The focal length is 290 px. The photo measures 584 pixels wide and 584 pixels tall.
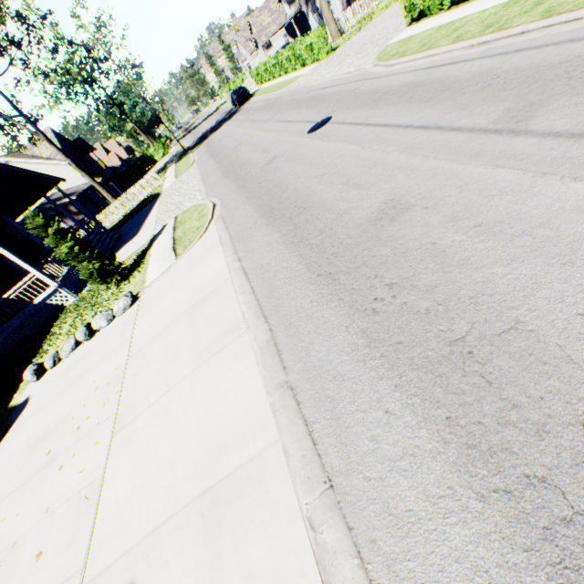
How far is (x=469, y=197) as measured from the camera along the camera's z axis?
4.39m

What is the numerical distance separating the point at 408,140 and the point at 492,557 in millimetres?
7082

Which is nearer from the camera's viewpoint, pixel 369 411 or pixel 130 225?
pixel 369 411

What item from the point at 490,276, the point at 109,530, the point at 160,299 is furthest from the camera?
the point at 160,299

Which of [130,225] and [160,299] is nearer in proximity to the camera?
[160,299]

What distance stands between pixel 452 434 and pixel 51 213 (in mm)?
40222

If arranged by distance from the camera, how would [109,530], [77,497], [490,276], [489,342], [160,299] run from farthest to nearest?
[160,299] > [77,497] > [109,530] > [490,276] > [489,342]

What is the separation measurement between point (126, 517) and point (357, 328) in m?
4.04

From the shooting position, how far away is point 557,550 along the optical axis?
1.89 metres

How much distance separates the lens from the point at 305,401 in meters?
3.62

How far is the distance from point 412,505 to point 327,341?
203 cm

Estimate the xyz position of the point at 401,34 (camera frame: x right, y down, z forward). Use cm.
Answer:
(504, -1192, 1350)

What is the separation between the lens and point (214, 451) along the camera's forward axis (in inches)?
151

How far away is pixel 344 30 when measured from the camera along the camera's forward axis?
25969 mm

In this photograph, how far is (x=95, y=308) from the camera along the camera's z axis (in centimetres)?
1170

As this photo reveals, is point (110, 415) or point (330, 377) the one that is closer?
point (330, 377)

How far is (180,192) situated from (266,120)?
7.10m

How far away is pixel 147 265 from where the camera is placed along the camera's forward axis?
11336 millimetres

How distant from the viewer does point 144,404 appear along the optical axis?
5.44 metres

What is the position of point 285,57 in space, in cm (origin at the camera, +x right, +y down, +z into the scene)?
(-63, -2148, 2680)

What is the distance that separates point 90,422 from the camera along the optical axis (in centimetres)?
615

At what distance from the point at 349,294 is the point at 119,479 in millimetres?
4547

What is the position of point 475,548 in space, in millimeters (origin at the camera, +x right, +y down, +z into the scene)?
(1310, 1830, 2080)
